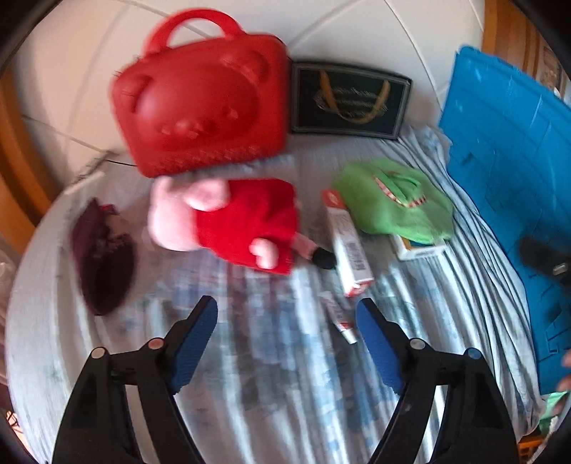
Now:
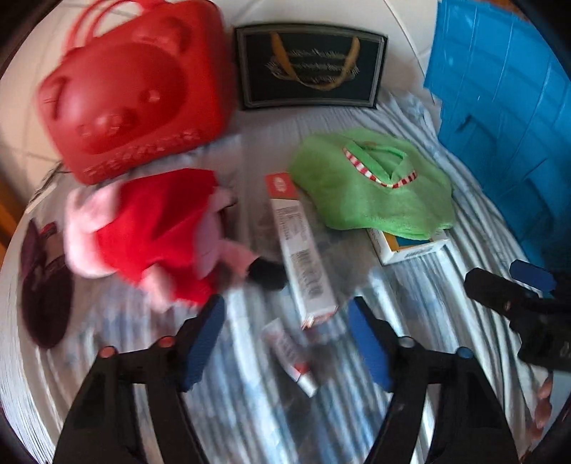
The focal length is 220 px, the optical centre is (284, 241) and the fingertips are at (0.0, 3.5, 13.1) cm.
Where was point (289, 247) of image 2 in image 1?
[341, 239]
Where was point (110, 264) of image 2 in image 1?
[201, 241]
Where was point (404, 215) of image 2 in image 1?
[415, 226]
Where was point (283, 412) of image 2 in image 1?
[333, 356]
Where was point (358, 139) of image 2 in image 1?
[384, 168]
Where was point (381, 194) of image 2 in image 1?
[400, 211]
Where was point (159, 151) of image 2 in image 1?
[226, 158]
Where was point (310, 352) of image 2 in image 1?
[352, 314]
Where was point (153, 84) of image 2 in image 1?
[233, 103]
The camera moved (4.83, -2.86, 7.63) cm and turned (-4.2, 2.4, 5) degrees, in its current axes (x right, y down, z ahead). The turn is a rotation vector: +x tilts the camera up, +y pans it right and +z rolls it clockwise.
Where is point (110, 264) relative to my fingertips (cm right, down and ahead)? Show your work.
In image 1: (201, 241)
Lens distortion: too large to triangulate
Estimated depth ~ 12.9 cm
Right of the camera ~ -13.3 cm
Down from the camera ~ 1.8 cm
From the fingertips = (right, down, depth) - fingertips = (-13.3, 1.8, 12.9) - (0.0, 3.5, 13.1) = (-13.3, -1.7, -0.2) cm
Between the fingers? no
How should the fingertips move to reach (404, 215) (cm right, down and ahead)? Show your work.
In image 1: (415, 226)
Lens distortion: too large to triangulate
Estimated depth ~ 17.4 cm
Right of the camera ~ 10.7 cm
Down from the camera ~ -2.2 cm
From the fingertips = (right, down, depth) - fingertips = (10.7, -2.2, 17.4) - (0.0, 3.5, 13.1) = (10.7, -5.7, 4.3) cm
Between the fingers? no
